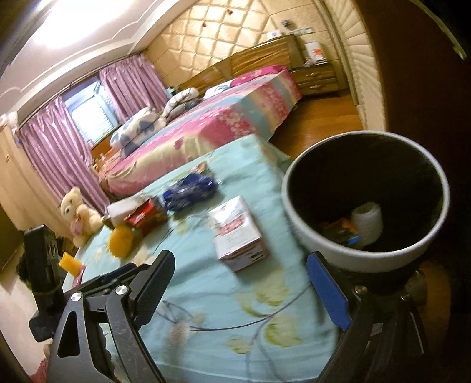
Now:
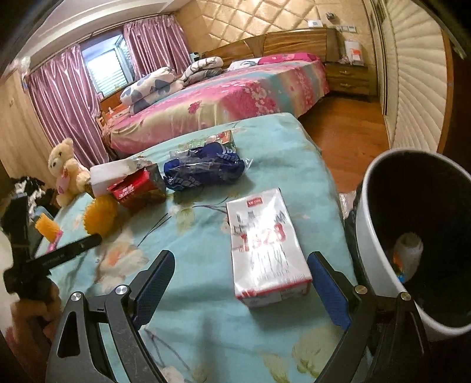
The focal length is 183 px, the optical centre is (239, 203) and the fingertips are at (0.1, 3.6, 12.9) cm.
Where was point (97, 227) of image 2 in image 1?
[121, 249]
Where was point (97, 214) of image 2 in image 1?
[119, 239]
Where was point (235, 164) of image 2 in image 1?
[209, 185]
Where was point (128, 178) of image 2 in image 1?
[138, 208]
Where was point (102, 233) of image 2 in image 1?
[125, 252]
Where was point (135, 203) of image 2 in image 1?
[146, 226]
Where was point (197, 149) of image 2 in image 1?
[182, 180]
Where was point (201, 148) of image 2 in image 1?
[185, 179]
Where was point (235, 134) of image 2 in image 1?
[211, 162]
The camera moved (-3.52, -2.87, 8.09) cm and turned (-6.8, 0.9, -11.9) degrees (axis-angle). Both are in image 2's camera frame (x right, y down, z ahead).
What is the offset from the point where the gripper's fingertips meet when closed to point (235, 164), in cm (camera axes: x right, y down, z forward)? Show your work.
In image 1: (209, 185)
Lens distortion: small
Corrected for the turn = (209, 185) rotated by (6.8, -0.9, 11.9) degrees = (212, 156)
Disparity in x = 212 − 235 = -23 px
Pixels from centre = 212 − 239 = -27 px
Depth = (focal length × move right − pixels from centre × move ahead) ÷ disparity = (183 × (-3.52) − (-27) × 8.09) ÷ (-23) = (-644.16 − (-218.43)) ÷ (-23) = -425.73 ÷ (-23) = 18.5 cm
Right of the camera = (x − centre x) × depth ÷ focal length = (235 − 239) × 18.5 ÷ 183 = -0.4 cm
Down from the camera = (y − centre y) × depth ÷ focal length = (164 − 203) × 18.5 ÷ 183 = -3.9 cm
From the fingertips = (right, down, depth) − fingertips = (-0.4, -3.9, 18.5) − (0.1, 3.6, 12.9) = (-0.5, -7.5, 5.6) cm
Between the fingers? no
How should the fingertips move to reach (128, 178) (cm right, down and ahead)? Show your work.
In image 1: (138, 208)
Lens distortion: too large to triangulate
Depth ≈ 19.6 cm
Right of the camera ≈ -13.8 cm
Down from the camera ≈ -3.1 cm
From the fingertips = (right, down, depth) − fingertips = (-13.8, -3.1, 19.6) − (0.1, 3.6, 12.9) = (-13.9, -6.7, 6.7) cm
Between the fingers? no
